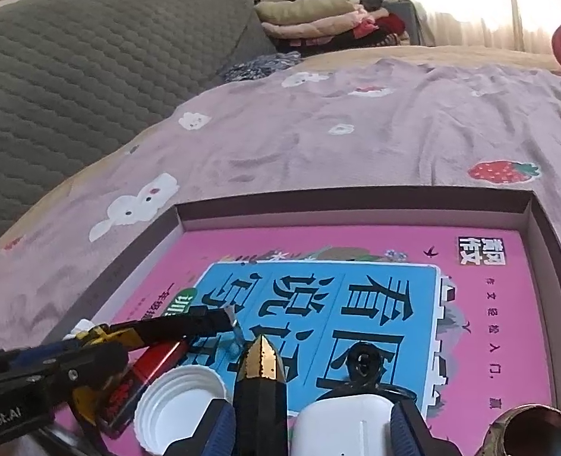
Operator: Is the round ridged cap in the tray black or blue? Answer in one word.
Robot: White.
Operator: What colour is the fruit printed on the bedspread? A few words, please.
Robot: Red with green leaves.
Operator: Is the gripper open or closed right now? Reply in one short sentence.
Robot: I can't tell for sure from this view.
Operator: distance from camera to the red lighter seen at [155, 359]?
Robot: The estimated depth of the red lighter seen at [155, 359] from the camera is 0.190 m.
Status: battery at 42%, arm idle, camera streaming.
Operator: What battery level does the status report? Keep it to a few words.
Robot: 42%.
